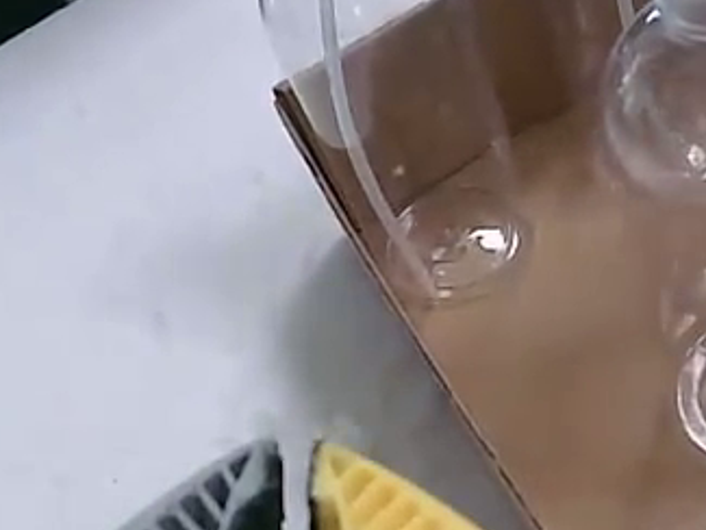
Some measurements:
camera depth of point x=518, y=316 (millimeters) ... 256
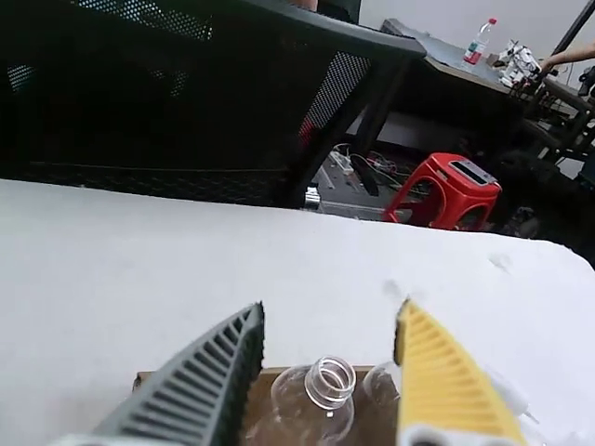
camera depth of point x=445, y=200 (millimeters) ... 1520
